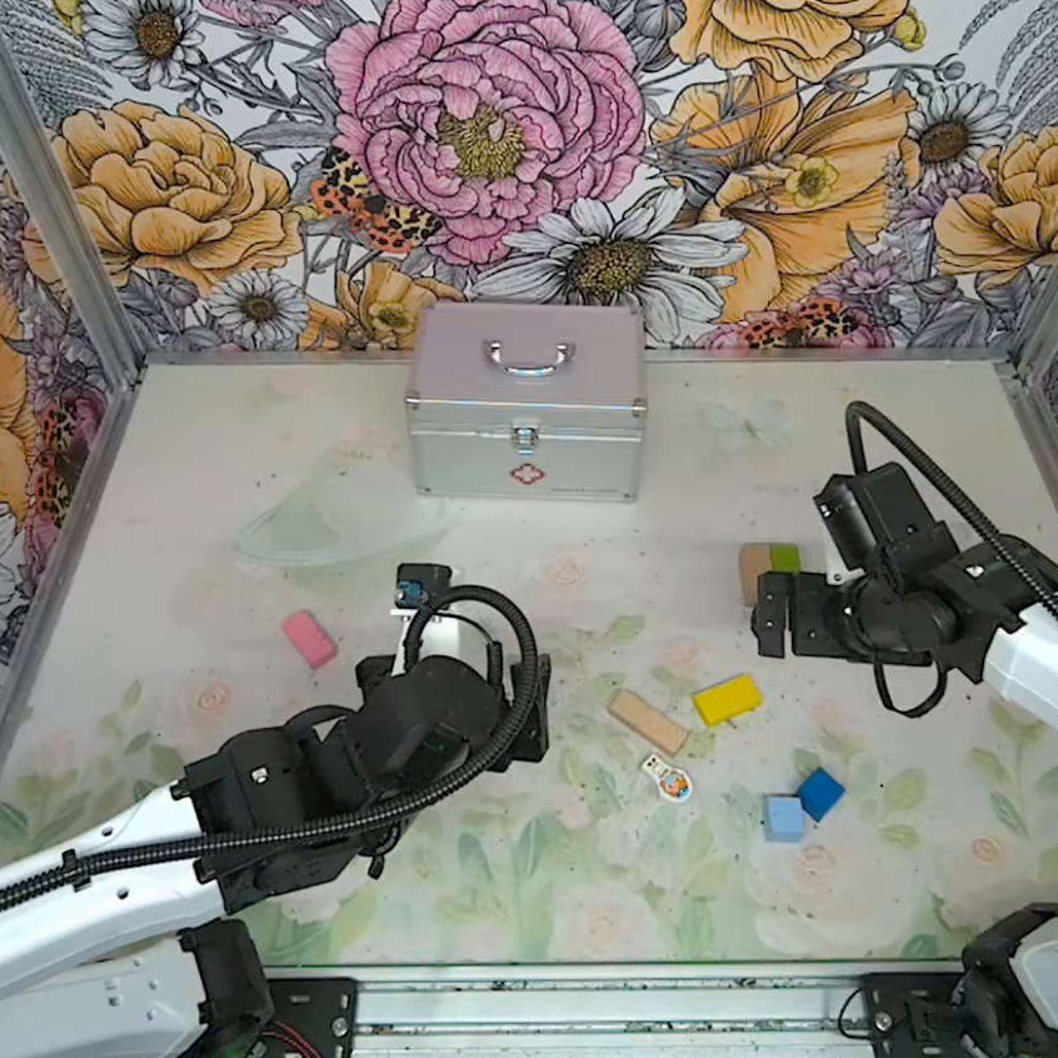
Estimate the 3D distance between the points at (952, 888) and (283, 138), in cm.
98.0
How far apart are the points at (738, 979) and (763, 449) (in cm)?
58.5
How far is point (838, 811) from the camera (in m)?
0.87
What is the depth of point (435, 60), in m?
0.97
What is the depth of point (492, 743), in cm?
52.1
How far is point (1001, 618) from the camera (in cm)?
54.2
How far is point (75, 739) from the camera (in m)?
0.91
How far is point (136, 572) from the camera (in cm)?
104.1
